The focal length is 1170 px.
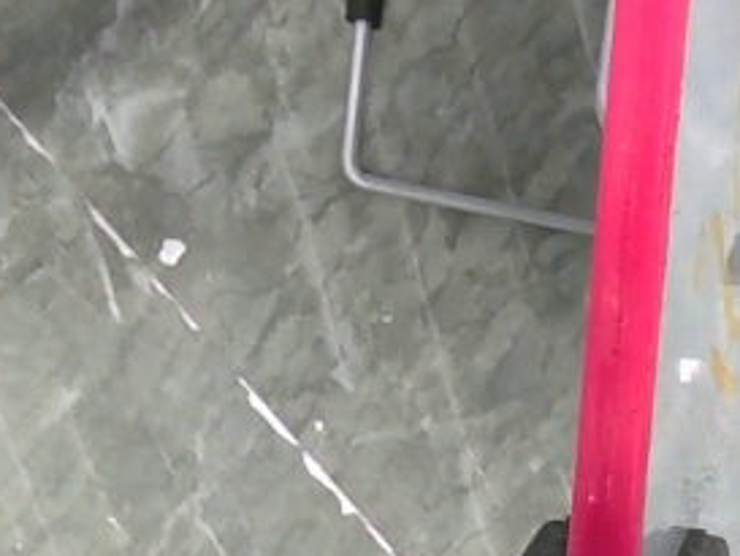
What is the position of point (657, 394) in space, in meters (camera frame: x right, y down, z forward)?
(0.024, 0.009, 0.096)

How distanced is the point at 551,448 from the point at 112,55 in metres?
0.163

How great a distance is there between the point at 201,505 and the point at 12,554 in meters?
0.047

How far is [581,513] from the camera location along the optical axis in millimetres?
92

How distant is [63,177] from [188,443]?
0.075 m

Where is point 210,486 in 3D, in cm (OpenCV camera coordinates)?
(-4.2, 5.7, 33.6)

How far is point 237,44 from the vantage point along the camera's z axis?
0.348m

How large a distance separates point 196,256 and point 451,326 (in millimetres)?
74

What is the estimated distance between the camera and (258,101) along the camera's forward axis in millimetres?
348

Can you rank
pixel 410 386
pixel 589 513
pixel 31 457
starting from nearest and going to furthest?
pixel 589 513, pixel 31 457, pixel 410 386

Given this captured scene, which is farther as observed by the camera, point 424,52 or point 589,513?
point 424,52

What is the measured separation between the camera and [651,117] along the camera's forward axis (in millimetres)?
93

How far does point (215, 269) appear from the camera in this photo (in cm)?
34.1

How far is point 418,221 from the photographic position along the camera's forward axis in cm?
35.7

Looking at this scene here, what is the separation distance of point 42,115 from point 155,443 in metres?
0.088

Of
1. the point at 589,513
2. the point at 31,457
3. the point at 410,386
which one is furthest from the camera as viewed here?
the point at 410,386

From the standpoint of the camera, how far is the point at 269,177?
34.7cm

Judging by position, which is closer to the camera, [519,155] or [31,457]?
[31,457]

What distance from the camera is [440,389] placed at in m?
0.355

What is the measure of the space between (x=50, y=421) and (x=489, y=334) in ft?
0.399

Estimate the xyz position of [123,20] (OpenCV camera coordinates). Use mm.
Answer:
(-61, -66, 341)

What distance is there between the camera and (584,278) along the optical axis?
0.370m
